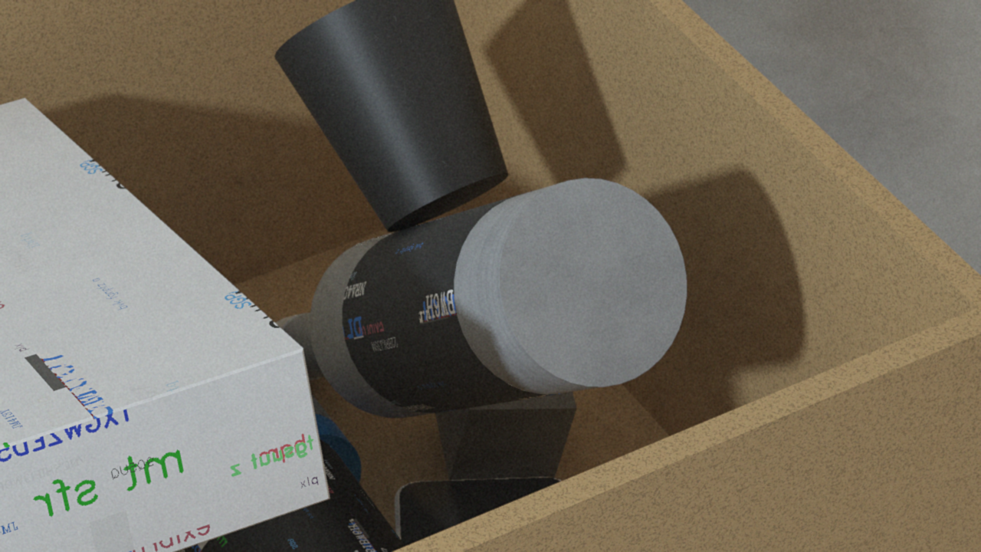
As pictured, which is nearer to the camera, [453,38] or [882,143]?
[453,38]

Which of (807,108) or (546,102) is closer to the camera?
(546,102)

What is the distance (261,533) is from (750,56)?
49.7 cm

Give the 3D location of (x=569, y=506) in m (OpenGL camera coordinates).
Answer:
(0.026, -0.076, -1.036)

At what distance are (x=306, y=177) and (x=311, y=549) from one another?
28.8cm

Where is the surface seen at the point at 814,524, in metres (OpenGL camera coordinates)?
(0.116, -0.089, -1.116)

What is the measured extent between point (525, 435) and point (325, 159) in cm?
18.6

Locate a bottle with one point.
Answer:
(498, 303)

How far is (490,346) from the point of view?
1138mm

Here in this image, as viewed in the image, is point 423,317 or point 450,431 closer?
point 423,317

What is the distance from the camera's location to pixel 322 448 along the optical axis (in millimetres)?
1247

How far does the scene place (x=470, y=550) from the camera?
3.355 feet

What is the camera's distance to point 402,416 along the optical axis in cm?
128.7

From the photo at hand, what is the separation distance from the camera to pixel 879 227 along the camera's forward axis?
115.4 centimetres

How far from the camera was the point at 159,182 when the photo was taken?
139.3 centimetres

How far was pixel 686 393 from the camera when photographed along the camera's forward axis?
4.419ft

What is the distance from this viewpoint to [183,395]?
101.4cm

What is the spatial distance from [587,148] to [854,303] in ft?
0.653
